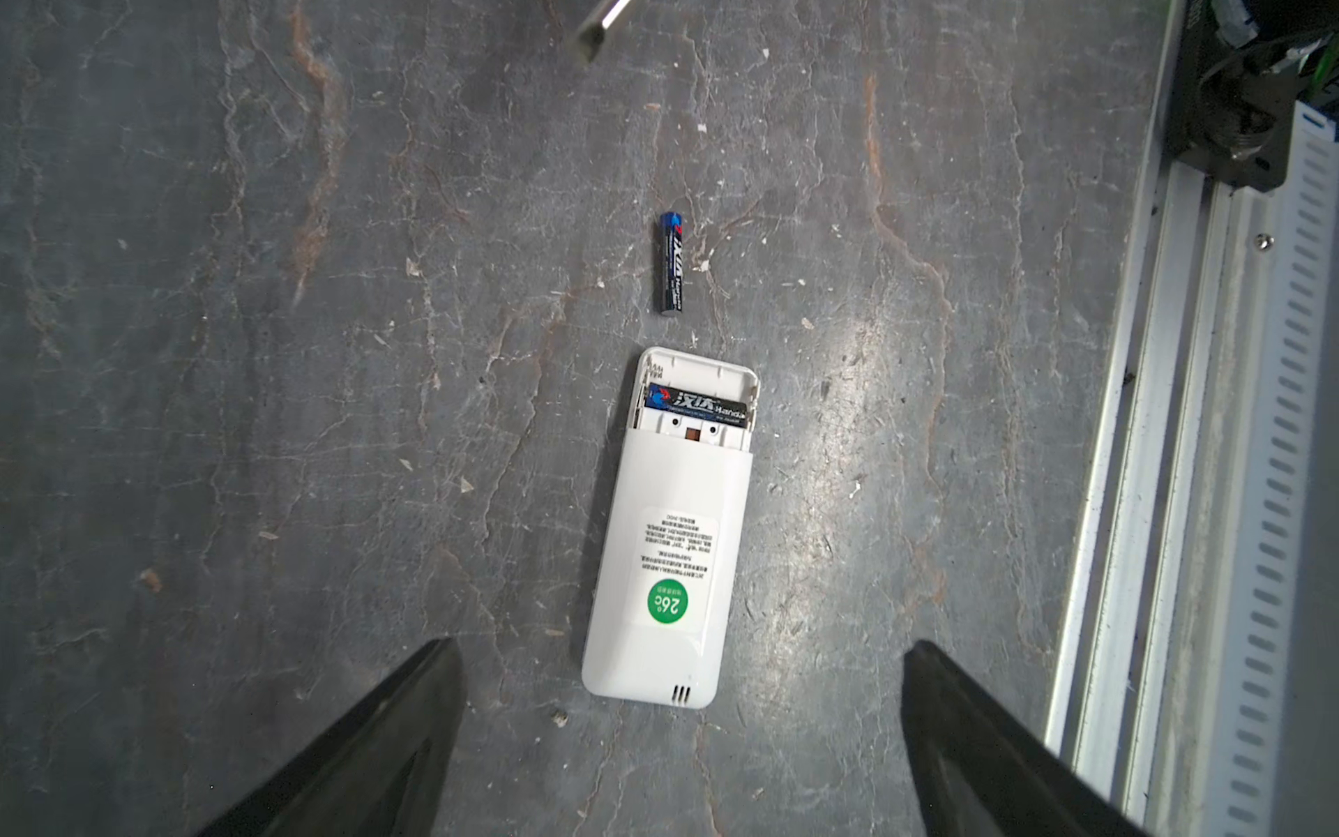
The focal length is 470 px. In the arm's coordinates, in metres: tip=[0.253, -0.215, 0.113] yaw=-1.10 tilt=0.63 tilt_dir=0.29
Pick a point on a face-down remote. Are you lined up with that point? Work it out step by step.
Face-down remote: pixel (667, 552)
Where the gripper would land if lowered vertically: (643, 582)
Offset right in the image: about 0.009 m
Offset up in the image: about 0.010 m
Image right, in the arm's axes = (cos(yaw), sin(yaw)) = (cos(-1.10), sin(-1.10)) = (0.454, -0.891)
Image up, in the arm's axes = (-sin(yaw), cos(yaw)) = (0.891, 0.454)
Move = offset right * image right + offset up * image up = 0.009 * (0.454, -0.891) + 0.010 * (0.891, 0.454) = (0.013, -0.003) m
Goal = tip + move = (0.253, -0.215) + (0.013, -0.003) = (0.266, -0.218) m
Length of the move = sqrt(0.013^2 + (-0.003)^2) = 0.013 m
Lined up (within 0.02 m)? 0.013 < 0.02, so yes
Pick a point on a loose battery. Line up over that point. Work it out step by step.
Loose battery: pixel (671, 264)
Where the gripper would land if lowered vertically: (643, 582)
Offset right in the image: about 0.012 m
Offset up in the image: about 0.123 m
Image right, in the arm's axes = (cos(yaw), sin(yaw)) = (cos(-1.10), sin(-1.10)) = (0.454, -0.891)
Image up, in the arm's axes = (-sin(yaw), cos(yaw)) = (0.891, 0.454)
Move = offset right * image right + offset up * image up = 0.012 * (0.454, -0.891) + 0.123 * (0.891, 0.454) = (0.115, 0.045) m
Goal = tip + move = (0.253, -0.215) + (0.115, 0.045) = (0.368, -0.170) m
Length of the move = sqrt(0.115^2 + 0.045^2) = 0.123 m
Lined up to begin with (within 0.02 m)? 0.123 >= 0.02, so no
